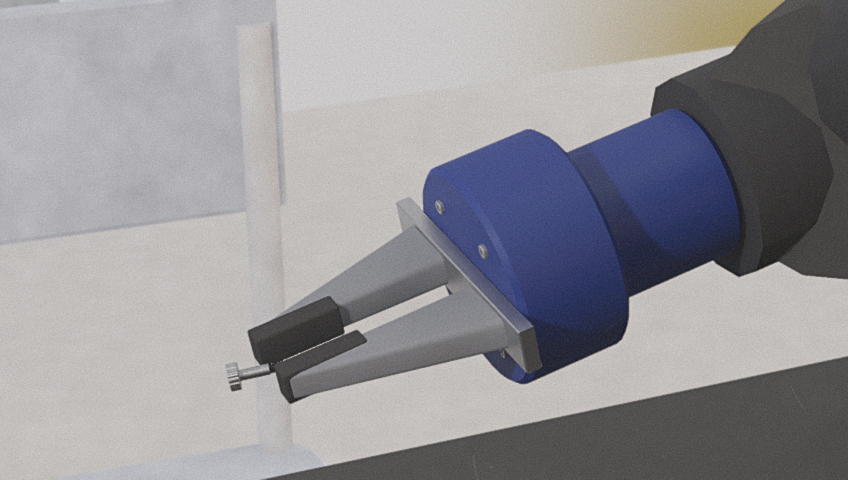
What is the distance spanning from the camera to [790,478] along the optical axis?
1156 mm

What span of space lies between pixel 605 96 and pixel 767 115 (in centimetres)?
424.6

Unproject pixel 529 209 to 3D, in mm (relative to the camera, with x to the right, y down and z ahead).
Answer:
(35, -10, 824)

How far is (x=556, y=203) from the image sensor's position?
2.709ft

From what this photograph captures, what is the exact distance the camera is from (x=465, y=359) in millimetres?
3593

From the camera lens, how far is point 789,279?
12.780 ft

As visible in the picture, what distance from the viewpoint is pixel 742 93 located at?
0.856 m

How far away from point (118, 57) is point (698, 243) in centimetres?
112.1

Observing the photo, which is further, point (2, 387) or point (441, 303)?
point (2, 387)

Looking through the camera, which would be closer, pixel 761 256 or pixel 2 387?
pixel 761 256

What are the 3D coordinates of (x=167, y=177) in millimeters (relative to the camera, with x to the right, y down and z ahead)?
(-204, -50, 1957)

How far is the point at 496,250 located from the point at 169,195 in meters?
1.165

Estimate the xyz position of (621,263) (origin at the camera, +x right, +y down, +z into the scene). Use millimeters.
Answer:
(67, 8, 831)

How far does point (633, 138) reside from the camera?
85.9 centimetres

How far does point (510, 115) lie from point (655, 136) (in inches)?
161.67

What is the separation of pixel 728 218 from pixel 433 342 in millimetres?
116

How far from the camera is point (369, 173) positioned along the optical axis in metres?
4.578

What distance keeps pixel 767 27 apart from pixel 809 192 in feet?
0.193

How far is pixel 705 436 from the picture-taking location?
1210 mm

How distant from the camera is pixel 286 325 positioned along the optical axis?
843 millimetres
